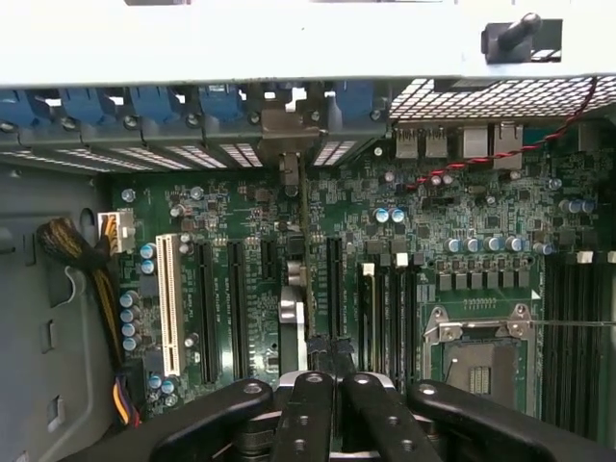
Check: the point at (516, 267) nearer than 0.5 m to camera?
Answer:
Yep
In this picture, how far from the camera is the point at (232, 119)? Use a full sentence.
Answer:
The estimated depth of the point at (232, 119) from the camera is 12.3 cm.
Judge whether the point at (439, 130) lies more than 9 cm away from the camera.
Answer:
Yep
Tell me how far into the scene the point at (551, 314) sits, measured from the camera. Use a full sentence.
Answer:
The camera sees the point at (551, 314) at a depth of 24.6 cm.
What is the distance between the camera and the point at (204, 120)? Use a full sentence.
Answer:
The depth of the point at (204, 120) is 12.5 cm.
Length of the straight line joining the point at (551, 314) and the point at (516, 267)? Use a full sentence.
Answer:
A straight line from the point at (551, 314) to the point at (516, 267) would be 3.9 cm long.
